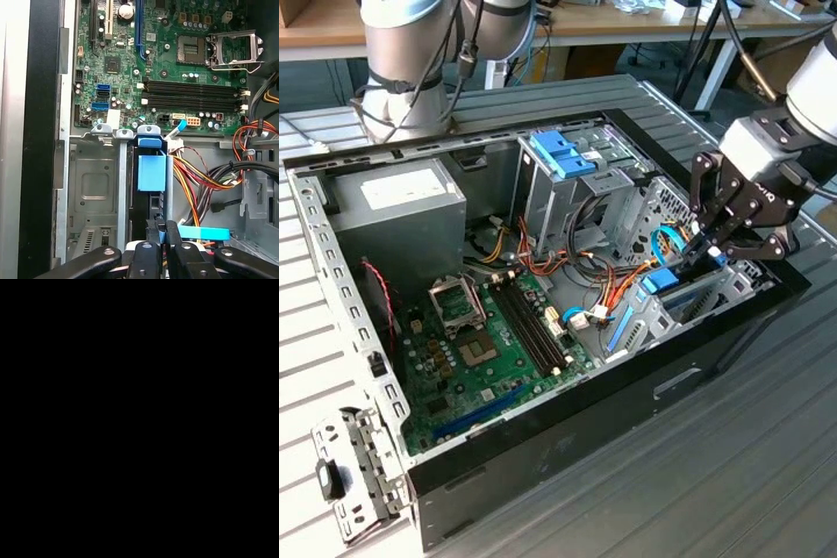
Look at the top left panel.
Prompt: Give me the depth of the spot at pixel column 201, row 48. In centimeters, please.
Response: 32.6 cm.

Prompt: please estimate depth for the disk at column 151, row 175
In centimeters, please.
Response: 16.8 cm.

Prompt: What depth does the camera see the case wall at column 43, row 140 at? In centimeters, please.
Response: 14.4 cm.

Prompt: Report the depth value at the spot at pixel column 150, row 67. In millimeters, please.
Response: 317 mm.

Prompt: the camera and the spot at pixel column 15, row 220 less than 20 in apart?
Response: Yes.

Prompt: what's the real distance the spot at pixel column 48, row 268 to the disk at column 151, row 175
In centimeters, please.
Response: 8.9 cm.

